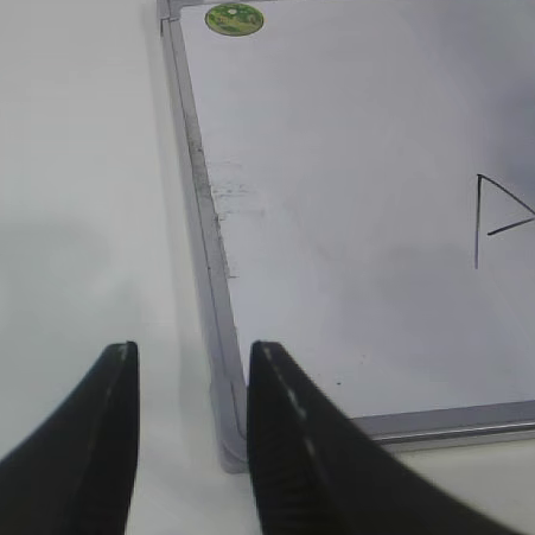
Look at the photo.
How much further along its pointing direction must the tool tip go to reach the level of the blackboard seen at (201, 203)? It's 285 mm.
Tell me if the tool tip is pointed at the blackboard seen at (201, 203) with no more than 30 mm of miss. No
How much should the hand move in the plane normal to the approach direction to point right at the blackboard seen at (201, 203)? It's 8 mm right and 52 mm down in the gripper's frame.
